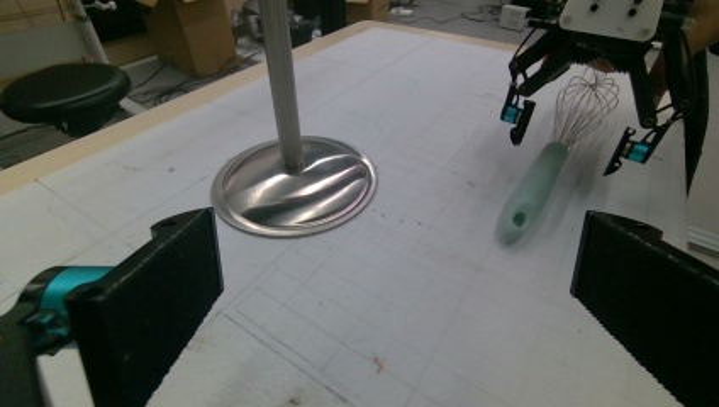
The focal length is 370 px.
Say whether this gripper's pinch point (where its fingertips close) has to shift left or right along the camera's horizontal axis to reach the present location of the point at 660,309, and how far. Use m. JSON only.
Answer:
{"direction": "right", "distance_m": 0.048}

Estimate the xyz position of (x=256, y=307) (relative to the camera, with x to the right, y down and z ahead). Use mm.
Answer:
(-66, 67, 237)

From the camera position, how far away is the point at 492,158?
364mm

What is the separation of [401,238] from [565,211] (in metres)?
0.143

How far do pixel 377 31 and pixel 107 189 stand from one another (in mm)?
538

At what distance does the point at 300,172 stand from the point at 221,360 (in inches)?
6.74

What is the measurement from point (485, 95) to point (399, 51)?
198mm

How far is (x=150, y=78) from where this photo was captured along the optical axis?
2.135 m

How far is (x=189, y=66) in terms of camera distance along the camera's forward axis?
2.123 meters

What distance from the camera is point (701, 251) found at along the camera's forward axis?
3.390 feet

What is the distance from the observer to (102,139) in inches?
15.69

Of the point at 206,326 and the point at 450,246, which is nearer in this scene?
the point at 206,326

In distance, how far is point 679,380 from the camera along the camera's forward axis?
0.065 metres

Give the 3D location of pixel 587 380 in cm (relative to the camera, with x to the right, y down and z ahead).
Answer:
(12.5, 9.7, 20.1)

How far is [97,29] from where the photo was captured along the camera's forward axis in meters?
2.084

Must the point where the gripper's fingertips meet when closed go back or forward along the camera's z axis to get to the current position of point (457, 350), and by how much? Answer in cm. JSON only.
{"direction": "forward", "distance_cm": 10.1}

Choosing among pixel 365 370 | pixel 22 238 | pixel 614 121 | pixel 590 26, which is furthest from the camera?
pixel 614 121

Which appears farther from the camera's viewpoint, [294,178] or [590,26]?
[294,178]

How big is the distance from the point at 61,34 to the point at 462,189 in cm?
219.6

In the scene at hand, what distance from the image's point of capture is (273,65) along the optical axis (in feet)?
0.868

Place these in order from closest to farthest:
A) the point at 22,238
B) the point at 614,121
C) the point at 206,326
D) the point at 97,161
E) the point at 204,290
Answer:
the point at 204,290
the point at 206,326
the point at 22,238
the point at 97,161
the point at 614,121

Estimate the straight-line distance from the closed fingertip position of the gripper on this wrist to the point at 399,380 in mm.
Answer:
126

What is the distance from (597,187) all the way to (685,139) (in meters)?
0.177

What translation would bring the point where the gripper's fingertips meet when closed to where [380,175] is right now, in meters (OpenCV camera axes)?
(0.010, -0.034, 0.231)

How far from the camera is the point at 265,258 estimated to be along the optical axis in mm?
269

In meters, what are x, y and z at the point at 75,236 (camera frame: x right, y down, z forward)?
(-0.223, 0.026, 0.287)

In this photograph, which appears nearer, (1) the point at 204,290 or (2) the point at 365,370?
(1) the point at 204,290
